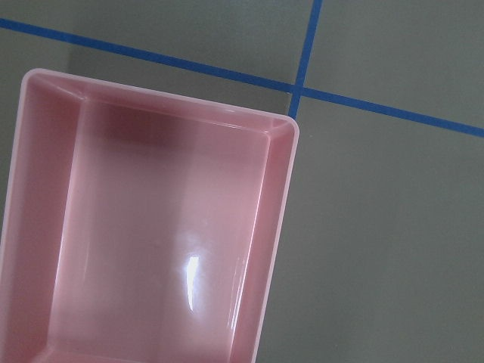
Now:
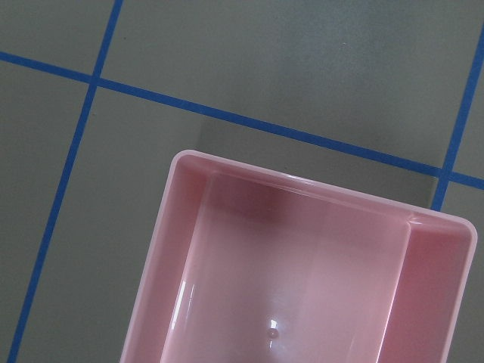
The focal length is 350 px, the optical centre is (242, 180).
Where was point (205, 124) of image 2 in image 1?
[72, 53]
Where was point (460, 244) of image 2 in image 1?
[290, 141]
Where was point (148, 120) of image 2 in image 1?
[12, 51]
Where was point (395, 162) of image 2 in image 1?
[254, 81]
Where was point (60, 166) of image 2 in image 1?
out of view
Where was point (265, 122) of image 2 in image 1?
[132, 49]
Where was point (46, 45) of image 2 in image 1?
out of view
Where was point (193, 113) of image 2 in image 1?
[59, 41]
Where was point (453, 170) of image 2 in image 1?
[304, 86]
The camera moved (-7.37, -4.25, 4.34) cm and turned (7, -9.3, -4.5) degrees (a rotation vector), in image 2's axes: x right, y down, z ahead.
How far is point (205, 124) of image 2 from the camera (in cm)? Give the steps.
Same point in image 1: (72, 53)
Lens distortion: small
With the camera's turn undone = (72, 53) rotated by (-7, 9.3, 4.5) degrees = (150, 96)
Disparity in x = 150 - 205 = -55 px
Pixels from centre = 150 - 242 = -92 px
Depth = (focal length * move right - pixels from centre * move ahead) / disparity = (350 * (-7.37) - (-92) * 4.34) / (-55) = (-2579.5 - (-399.28)) / (-55) = -2180.22 / (-55) = 39.6 cm
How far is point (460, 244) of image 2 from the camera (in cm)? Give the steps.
Same point in image 1: (290, 141)
Lens distortion: small
With the camera's turn undone = (290, 141) rotated by (-7, 9.3, 4.5) degrees = (351, 190)
Disparity in x = 351 - 460 = -109 px
Pixels from centre = 351 - 242 = 109 px
Depth = (focal length * move right - pixels from centre * move ahead) / disparity = (350 * (-7.37) - 109 * 4.34) / (-109) = (-2579.5 - 473.06) / (-109) = -3052.56 / (-109) = 28.0 cm
